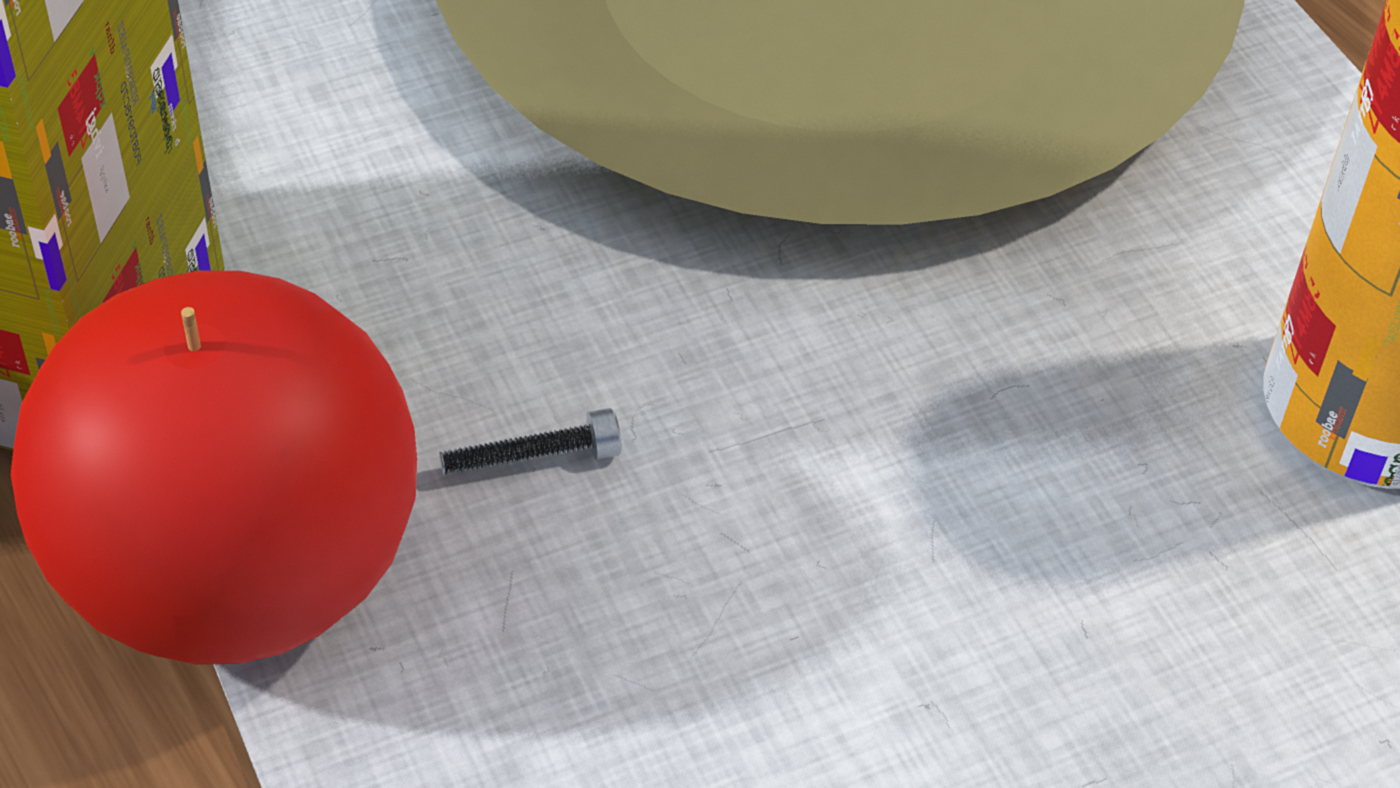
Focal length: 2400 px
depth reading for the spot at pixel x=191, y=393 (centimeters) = 46.8
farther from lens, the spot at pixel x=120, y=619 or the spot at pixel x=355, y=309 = spot at pixel x=355, y=309
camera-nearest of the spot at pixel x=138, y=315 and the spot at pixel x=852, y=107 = spot at pixel x=138, y=315
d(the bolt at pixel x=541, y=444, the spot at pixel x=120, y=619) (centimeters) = 11.2
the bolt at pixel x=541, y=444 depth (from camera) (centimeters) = 55.0
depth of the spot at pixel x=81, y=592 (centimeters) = 47.8
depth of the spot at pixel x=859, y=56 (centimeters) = 64.3
